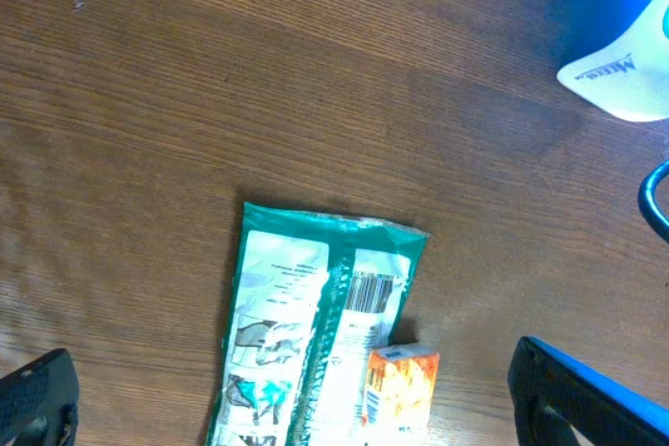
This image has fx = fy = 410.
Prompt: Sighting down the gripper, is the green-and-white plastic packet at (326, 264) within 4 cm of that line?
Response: no

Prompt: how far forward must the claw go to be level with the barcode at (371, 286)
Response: It's 18.5 cm.

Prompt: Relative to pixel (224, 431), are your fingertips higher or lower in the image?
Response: The fingertips are higher in the image.

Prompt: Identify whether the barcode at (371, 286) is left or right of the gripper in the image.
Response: right

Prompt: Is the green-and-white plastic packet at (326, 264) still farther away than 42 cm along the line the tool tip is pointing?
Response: no

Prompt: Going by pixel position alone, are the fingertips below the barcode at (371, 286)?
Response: Yes.

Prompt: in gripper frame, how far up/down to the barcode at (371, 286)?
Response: For the arm to point straight at the barcode at (371, 286), its up/down shift in gripper coordinates is 10.2 cm down.

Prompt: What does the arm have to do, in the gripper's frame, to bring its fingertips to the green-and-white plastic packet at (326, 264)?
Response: Shift 3.0 cm right, 8.3 cm down and 18.4 cm forward.

